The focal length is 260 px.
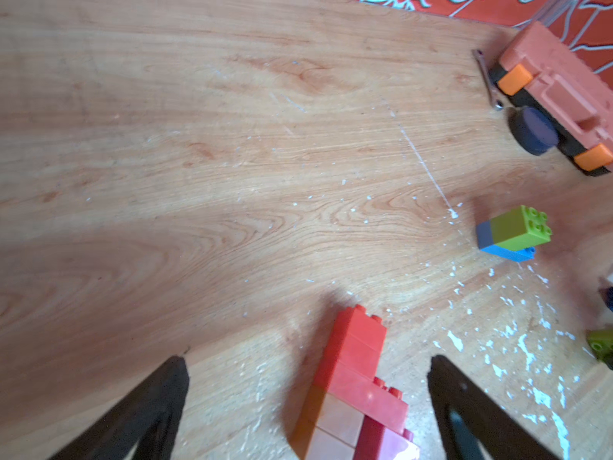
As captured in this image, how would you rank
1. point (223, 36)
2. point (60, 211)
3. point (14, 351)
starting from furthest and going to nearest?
point (223, 36)
point (60, 211)
point (14, 351)

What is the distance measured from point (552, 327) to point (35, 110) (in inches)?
21.85

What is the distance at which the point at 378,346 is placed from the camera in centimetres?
19.7

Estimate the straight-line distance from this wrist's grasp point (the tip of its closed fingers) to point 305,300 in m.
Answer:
0.127

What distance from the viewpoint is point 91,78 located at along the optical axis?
22.8 cm

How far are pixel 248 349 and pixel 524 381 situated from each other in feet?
0.928

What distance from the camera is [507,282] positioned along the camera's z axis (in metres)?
0.309

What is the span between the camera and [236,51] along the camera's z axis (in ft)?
0.964

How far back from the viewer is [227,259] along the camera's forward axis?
214 millimetres

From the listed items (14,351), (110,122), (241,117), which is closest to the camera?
(14,351)

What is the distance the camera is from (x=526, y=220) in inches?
10.61

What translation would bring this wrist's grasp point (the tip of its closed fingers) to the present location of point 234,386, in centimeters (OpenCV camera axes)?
(-5.1, 5.6, 9.0)

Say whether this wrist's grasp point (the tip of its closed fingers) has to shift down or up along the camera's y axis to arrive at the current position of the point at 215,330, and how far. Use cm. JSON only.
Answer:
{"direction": "down", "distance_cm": 2.2}

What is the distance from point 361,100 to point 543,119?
351mm

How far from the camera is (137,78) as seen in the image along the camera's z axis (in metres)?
0.243

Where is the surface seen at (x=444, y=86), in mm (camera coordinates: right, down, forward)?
(224, -219, 413)

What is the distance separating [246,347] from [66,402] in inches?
4.21

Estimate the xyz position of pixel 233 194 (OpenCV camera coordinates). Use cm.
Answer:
(-6.6, -3.0, 23.4)

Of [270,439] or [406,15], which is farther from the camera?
[406,15]

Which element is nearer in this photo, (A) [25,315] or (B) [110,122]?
(A) [25,315]

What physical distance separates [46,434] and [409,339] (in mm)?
262

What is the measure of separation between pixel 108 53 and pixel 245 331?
274 millimetres

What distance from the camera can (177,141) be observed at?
23.4 cm

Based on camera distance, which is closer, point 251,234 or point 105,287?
point 105,287

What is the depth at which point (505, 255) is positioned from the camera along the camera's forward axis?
31.4 cm

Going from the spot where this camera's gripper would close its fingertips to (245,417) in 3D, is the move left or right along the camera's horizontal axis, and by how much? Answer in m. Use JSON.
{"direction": "left", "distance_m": 0.042}

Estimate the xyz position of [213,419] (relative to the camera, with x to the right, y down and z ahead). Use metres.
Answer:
(-0.063, 0.119, 0.177)
